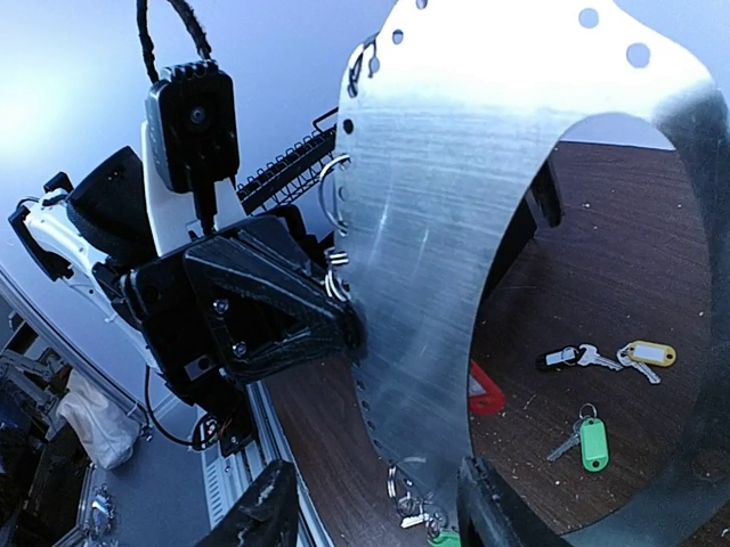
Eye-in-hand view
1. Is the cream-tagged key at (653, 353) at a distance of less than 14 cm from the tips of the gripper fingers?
No
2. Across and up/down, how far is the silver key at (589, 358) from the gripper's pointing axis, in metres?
Right: 0.210 m, then down: 0.121 m
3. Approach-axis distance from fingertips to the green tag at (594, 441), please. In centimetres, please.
12.4 cm
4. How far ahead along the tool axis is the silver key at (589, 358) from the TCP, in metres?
0.205 m
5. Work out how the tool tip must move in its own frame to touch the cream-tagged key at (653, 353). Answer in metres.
Right: 0.258 m, then down: 0.096 m, then forward: 0.169 m
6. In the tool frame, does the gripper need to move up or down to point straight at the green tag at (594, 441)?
Down
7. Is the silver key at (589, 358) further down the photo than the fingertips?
No
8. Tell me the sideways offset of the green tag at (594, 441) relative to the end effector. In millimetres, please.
Right: 185 mm
